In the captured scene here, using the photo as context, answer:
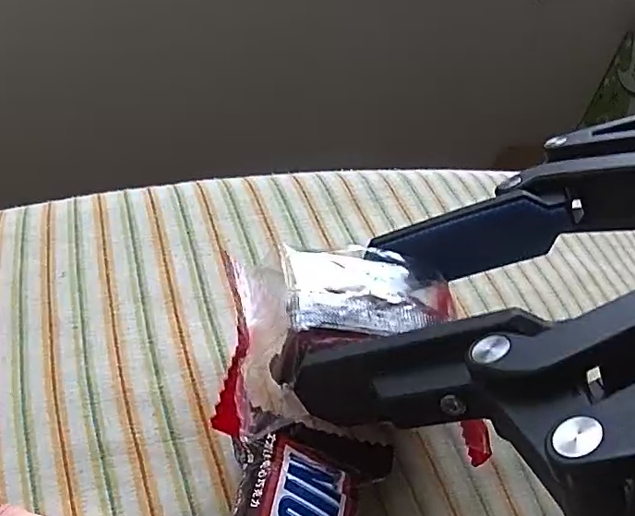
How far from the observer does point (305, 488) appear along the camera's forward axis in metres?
0.116

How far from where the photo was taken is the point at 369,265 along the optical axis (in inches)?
5.86

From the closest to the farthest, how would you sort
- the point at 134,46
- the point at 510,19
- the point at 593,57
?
1. the point at 134,46
2. the point at 510,19
3. the point at 593,57

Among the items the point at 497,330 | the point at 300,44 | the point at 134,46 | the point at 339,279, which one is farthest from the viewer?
the point at 300,44

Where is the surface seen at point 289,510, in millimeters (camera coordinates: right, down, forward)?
(-6, 52, 110)

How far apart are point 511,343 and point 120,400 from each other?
10.3 centimetres

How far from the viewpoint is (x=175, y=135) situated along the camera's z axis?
61.8cm

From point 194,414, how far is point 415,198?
0.134m

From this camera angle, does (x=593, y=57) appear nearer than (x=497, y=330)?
No

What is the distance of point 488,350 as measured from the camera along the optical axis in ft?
0.304

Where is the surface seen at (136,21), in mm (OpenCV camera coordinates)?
(-170, -241, 507)

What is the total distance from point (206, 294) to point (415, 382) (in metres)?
0.089

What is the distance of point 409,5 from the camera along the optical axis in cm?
60.1

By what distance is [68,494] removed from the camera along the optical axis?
120 millimetres

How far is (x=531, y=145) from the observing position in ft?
2.740

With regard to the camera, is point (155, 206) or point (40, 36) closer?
point (155, 206)

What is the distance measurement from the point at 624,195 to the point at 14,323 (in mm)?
172

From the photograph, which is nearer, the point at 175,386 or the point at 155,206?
the point at 175,386

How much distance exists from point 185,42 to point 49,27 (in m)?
0.138

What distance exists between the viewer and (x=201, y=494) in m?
0.129

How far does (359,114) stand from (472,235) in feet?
1.879

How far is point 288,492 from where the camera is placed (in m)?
0.113

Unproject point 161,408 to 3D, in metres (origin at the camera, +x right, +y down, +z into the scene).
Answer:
(-0.042, 0.039, 0.143)
